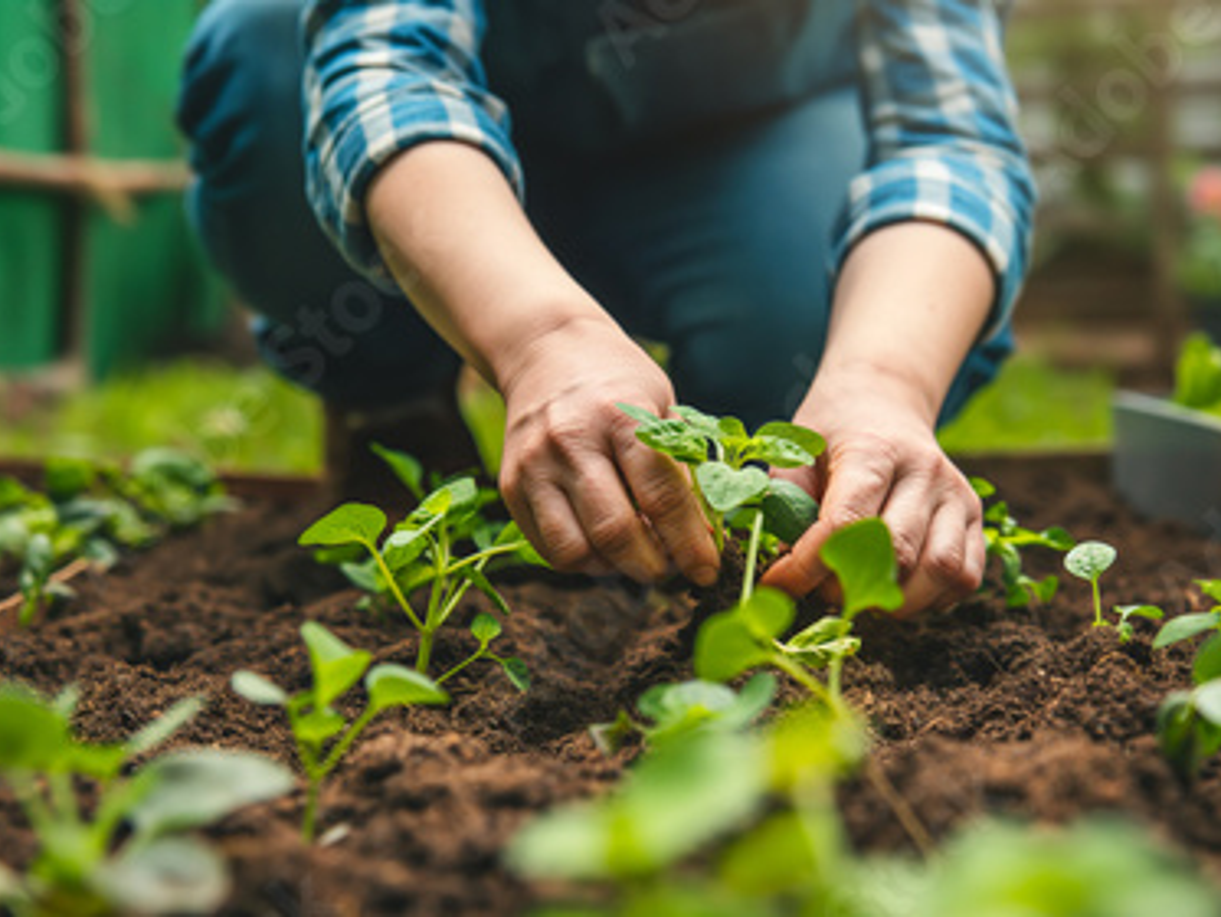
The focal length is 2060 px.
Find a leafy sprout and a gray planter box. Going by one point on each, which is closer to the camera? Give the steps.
Leafy sprout: at (430, 558), depth ≈ 104.6 cm
Gray planter box: at (1212, 479), depth ≈ 141.9 cm
Comparison: 104.6 < 141.9
Closer: leafy sprout
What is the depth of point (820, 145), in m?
1.581
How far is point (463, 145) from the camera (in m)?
1.166
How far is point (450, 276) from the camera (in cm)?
110.4
